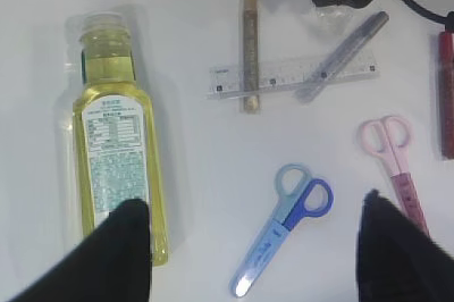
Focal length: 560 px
Prompt: Would the gripper still be short of the bottle after advancing 0.1m in the direction it points? Yes or no?
Response: Yes

Prompt: Is the bottle leftward or rightward of the gripper?
Response: Left

